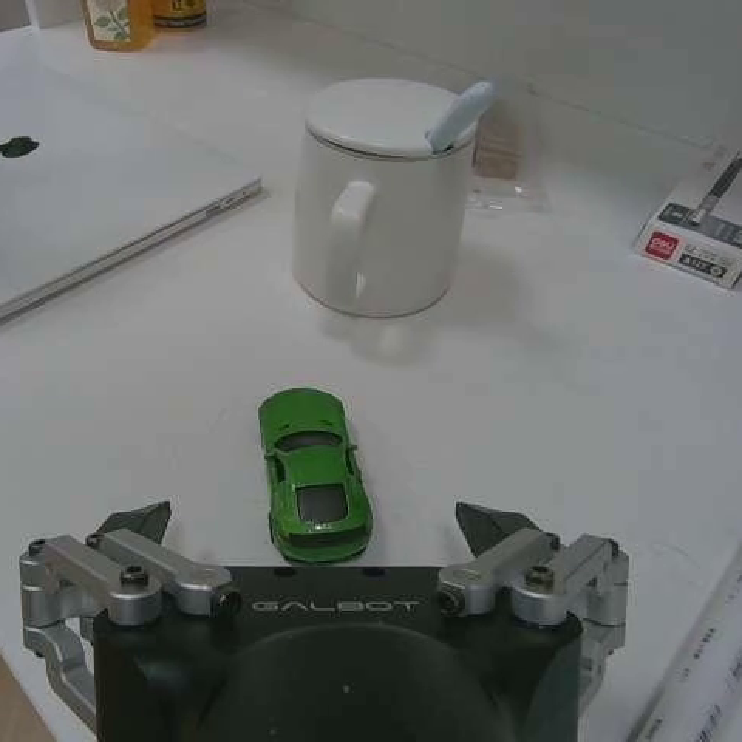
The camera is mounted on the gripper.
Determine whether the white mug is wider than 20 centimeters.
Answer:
no
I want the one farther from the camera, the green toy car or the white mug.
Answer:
the white mug
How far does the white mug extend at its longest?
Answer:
12.3 centimeters
